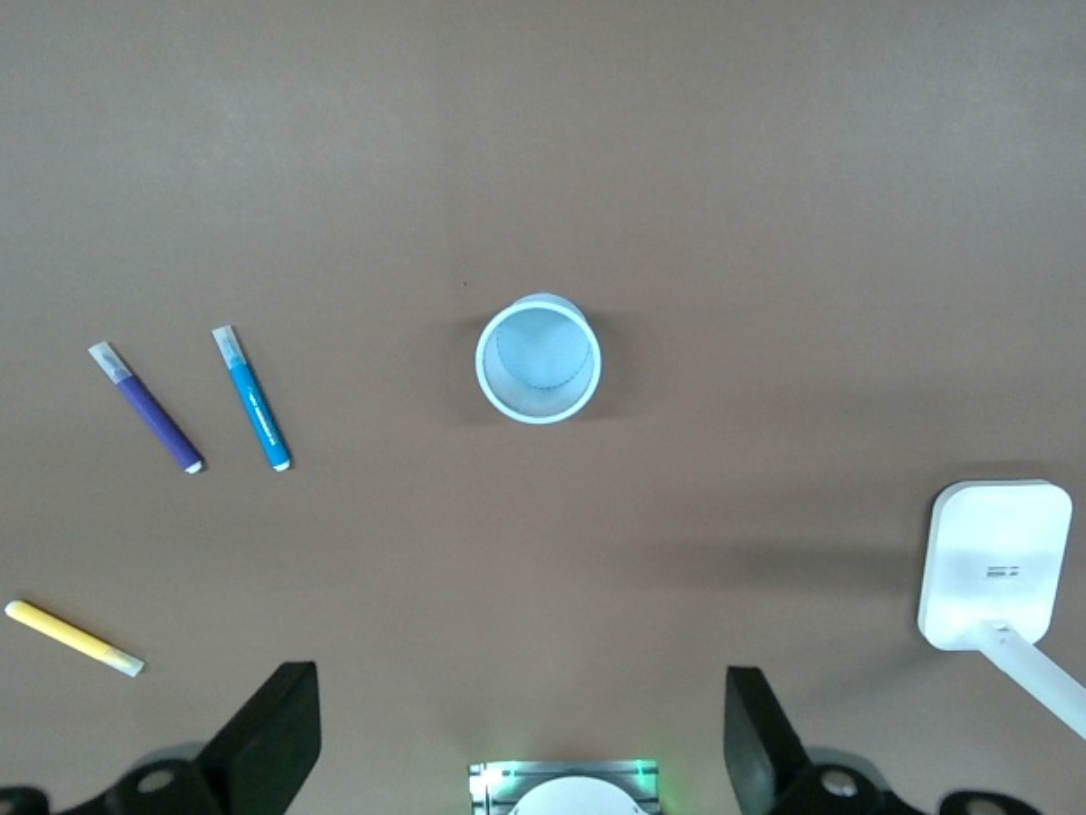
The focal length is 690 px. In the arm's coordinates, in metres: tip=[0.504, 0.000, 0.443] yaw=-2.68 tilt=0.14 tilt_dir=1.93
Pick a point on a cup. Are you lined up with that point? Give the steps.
Cup: at (538, 349)
Where the gripper would land: (564, 371)
Offset right in the image ≈ -0.022 m
Offset up in the image ≈ 0.019 m
Image right, in the arm's axes = (cos(yaw), sin(yaw)) = (cos(-2.68), sin(-2.68)) = (-0.895, -0.445)
Image up, in the arm's axes = (-sin(yaw), cos(yaw)) = (0.445, -0.895)
Move = offset right × image right + offset up × image up = -0.022 × (-0.895, -0.445) + 0.019 × (0.445, -0.895) = (0.028, -0.007) m
Goal = tip + move = (0.504, 0.000) + (0.028, -0.007) = (0.532, -0.007) m
Distance to move = √(0.028² + (-0.007)²) = 0.029 m
Lined up (within 0.02 m)? 0.029 ≥ 0.02, so no
